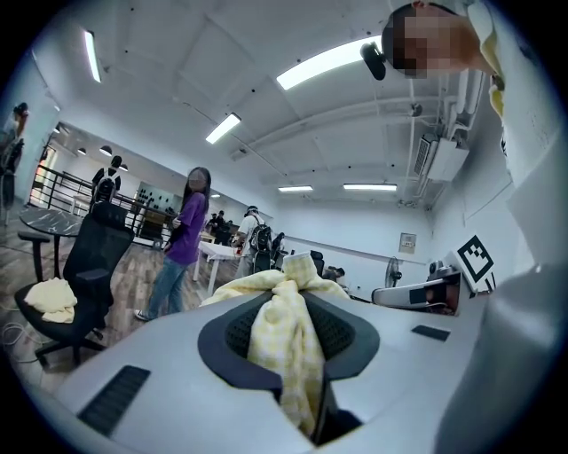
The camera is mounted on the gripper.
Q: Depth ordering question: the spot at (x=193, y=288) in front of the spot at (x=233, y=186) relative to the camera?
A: Yes.
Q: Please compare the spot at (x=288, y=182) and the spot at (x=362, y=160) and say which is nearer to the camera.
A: spot at (x=362, y=160)
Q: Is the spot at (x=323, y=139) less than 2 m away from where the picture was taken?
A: No.
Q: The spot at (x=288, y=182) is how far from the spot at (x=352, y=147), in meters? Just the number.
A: 3.09
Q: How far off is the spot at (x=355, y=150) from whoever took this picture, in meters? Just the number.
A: 2.99
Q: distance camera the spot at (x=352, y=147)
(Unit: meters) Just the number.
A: 2.94
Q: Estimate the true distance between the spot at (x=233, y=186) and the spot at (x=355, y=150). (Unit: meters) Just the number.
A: 4.62
